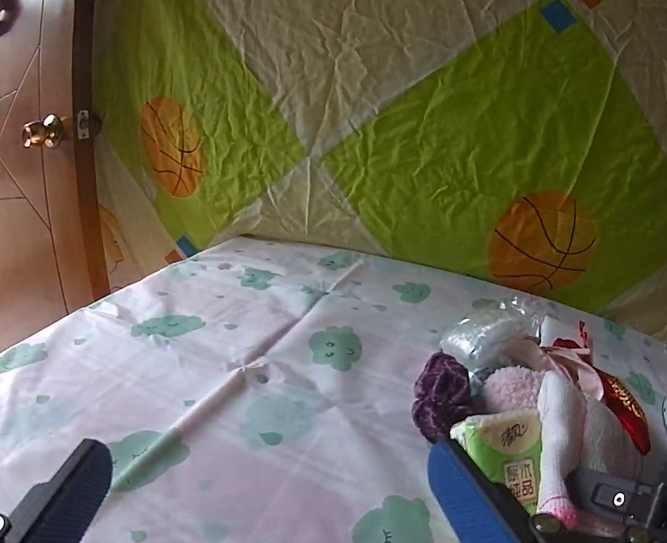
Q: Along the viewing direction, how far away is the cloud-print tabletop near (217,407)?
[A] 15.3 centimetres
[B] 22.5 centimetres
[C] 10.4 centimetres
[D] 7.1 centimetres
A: [B]
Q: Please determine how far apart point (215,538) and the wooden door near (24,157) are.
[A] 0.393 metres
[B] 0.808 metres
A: [B]
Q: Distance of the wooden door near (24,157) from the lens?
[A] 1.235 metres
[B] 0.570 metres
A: [B]
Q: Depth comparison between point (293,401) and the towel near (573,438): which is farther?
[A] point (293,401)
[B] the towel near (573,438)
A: [A]
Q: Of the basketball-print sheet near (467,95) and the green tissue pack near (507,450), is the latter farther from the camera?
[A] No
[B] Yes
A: [A]
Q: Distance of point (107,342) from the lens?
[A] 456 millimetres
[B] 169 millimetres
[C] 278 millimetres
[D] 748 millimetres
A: [C]
